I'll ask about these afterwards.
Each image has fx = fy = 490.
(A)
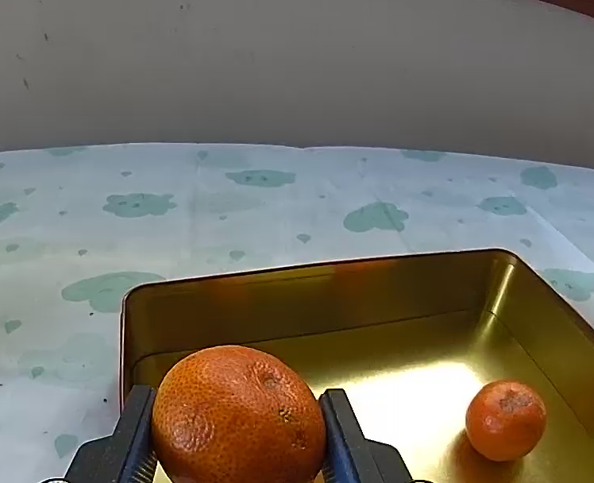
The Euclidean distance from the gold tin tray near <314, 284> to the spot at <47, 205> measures 11.0 inches.
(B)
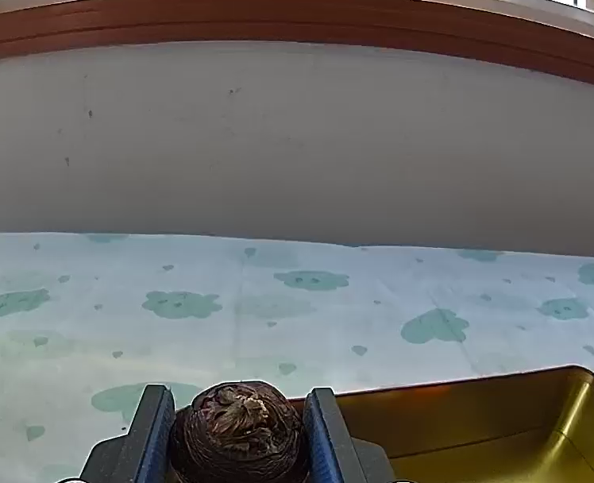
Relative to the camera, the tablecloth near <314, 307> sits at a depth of 15.8 inches.
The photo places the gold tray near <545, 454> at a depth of 9.6 inches.
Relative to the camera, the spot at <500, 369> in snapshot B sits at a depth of 13.1 inches.
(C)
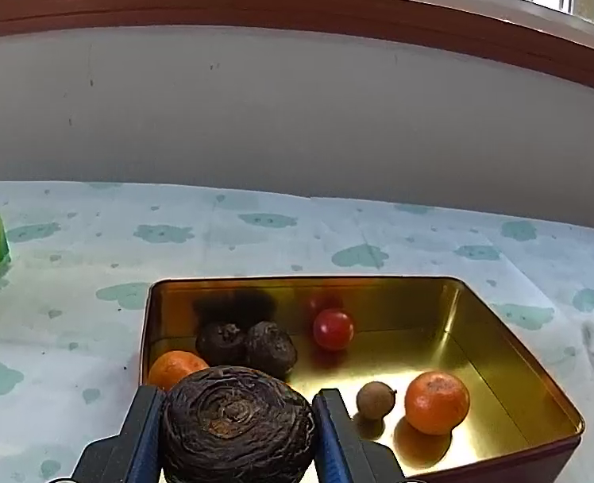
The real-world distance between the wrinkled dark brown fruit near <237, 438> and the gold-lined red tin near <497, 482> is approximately 7.0 inches.
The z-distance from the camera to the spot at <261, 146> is 29.2 inches.
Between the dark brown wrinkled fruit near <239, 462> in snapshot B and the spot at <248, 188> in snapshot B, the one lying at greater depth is the spot at <248, 188> in snapshot B.
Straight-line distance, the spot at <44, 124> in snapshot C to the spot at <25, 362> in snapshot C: 21.7 inches.
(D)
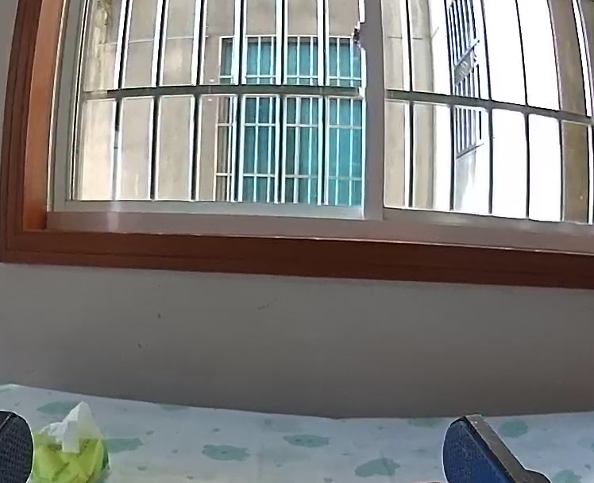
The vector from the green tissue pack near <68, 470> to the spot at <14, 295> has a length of 23.8 inches.
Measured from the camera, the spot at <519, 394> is 34.1 inches away.
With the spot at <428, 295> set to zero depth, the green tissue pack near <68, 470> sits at -17.3 inches.
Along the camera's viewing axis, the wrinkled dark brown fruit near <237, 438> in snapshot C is 4.0 inches out.
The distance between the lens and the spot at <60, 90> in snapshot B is 23.1 inches.
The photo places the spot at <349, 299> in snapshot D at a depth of 34.6 inches.
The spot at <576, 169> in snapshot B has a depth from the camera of 24.4 inches.
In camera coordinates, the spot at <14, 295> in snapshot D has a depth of 35.6 inches.
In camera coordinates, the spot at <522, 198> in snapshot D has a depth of 42.9 inches.
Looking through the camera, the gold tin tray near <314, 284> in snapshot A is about 10.6 inches away.
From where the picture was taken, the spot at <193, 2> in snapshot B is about 21.5 inches away.
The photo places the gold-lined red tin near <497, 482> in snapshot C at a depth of 8.3 inches.
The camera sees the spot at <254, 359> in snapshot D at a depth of 34.9 inches.
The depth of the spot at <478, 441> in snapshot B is 9.9 inches.
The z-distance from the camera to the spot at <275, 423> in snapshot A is 3.8 inches.
